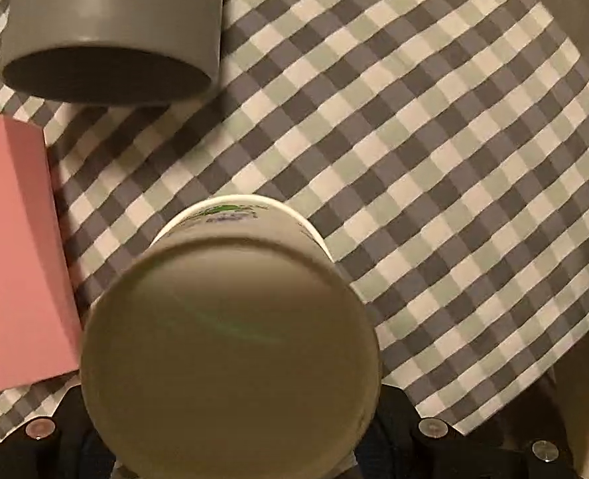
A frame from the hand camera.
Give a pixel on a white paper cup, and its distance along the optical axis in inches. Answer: 229,356, 2.5 inches
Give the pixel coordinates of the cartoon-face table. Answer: I can't tell, because I don't see any cartoon-face table.
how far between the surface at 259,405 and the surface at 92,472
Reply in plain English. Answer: I'd say 1.7 inches.
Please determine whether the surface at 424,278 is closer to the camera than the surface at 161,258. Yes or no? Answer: No
